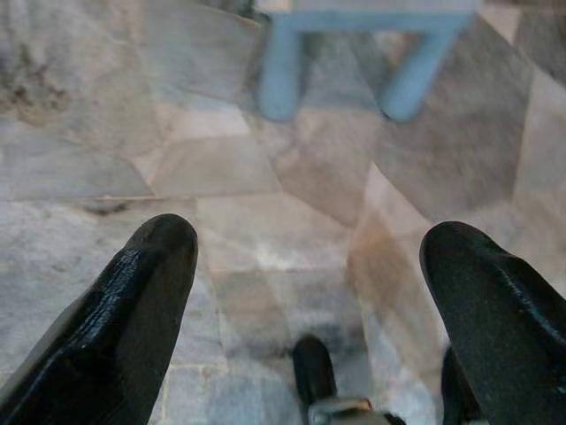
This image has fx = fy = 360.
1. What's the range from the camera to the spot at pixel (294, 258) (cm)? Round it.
about 70 cm
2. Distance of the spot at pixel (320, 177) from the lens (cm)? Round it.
about 74 cm
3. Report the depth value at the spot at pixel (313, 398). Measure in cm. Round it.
about 58 cm
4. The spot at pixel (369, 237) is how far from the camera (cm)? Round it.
about 72 cm
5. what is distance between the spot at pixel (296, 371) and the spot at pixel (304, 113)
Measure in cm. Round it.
about 51 cm
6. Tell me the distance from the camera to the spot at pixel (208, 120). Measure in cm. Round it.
about 76 cm
